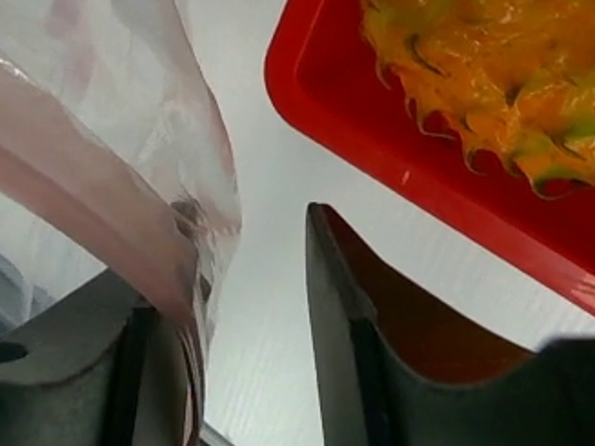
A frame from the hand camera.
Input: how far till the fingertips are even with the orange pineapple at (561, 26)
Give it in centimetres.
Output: approx. 4.3 centimeters
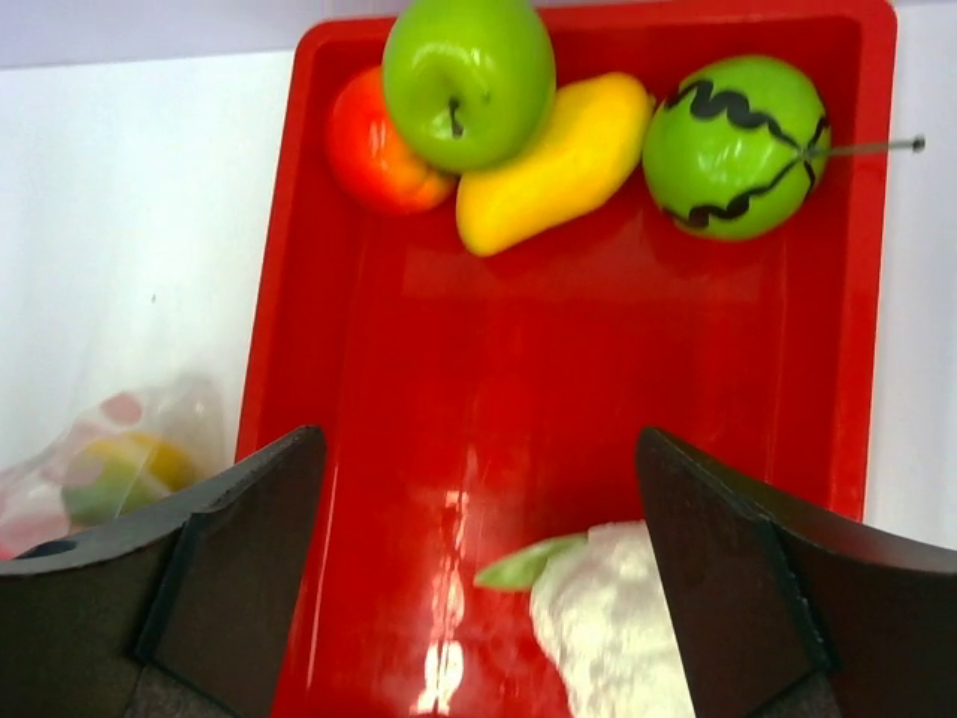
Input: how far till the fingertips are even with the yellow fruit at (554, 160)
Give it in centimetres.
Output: approx. 18.2 centimeters
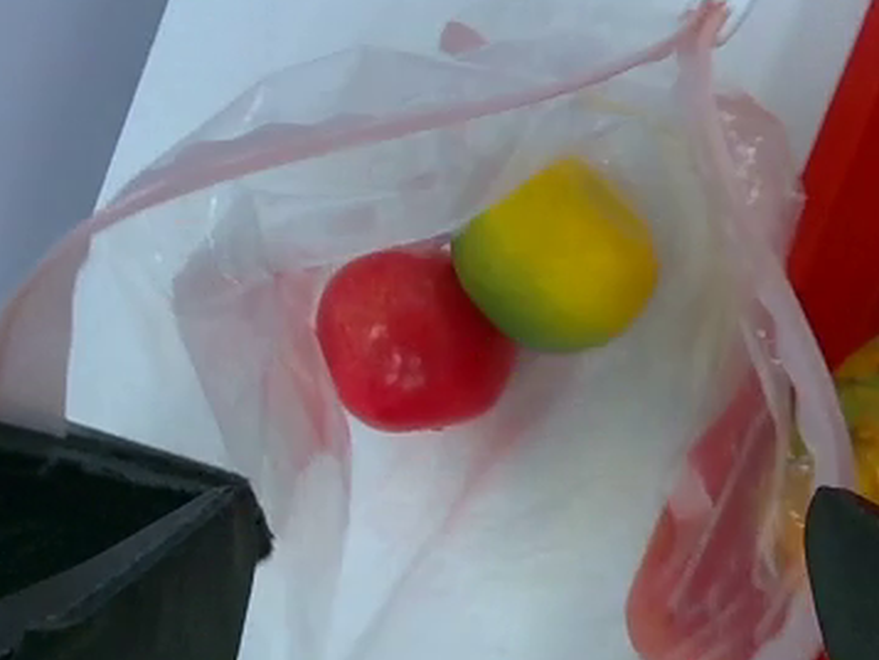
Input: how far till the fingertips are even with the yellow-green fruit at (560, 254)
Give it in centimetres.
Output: approx. 16.5 centimeters
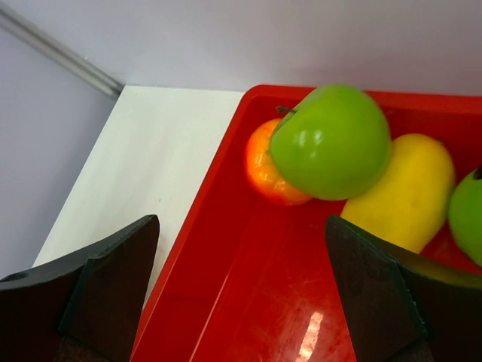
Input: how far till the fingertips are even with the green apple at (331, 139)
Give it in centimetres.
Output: approx. 5.3 centimeters
